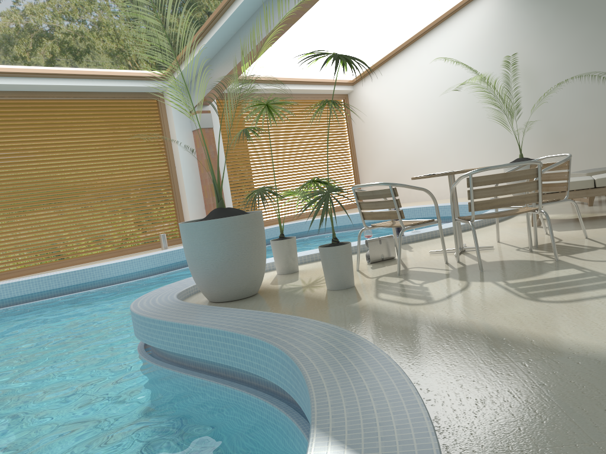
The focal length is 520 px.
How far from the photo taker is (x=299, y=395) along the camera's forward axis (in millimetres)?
2176

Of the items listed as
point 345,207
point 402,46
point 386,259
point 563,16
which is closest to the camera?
point 386,259

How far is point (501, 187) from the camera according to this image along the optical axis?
12.4ft

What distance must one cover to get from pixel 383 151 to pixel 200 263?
10.0 m

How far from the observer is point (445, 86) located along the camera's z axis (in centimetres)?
1169

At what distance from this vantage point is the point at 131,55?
19024 millimetres

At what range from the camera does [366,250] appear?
5.62m

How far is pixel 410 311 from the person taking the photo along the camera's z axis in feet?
9.76

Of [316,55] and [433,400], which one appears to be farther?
[316,55]

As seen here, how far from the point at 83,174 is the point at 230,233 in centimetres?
667

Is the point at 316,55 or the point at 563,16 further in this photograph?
the point at 563,16

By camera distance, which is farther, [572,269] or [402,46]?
[402,46]

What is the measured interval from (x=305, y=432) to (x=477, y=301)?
4.30ft

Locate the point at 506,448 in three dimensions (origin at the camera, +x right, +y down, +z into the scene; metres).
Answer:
(0.56, 0.61, 1.43)

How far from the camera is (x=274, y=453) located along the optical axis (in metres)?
2.11

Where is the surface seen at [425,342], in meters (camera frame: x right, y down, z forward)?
(0.56, 0.53, 2.40)

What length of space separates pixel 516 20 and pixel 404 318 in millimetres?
9488

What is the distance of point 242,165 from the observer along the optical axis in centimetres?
1183

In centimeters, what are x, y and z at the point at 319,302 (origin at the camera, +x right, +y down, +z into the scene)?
(11, 51, 353)

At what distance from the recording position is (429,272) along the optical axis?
398 centimetres

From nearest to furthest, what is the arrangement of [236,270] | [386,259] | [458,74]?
[236,270] < [386,259] < [458,74]

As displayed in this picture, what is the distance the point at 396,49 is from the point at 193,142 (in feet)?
17.7

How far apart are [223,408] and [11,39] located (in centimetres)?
1763
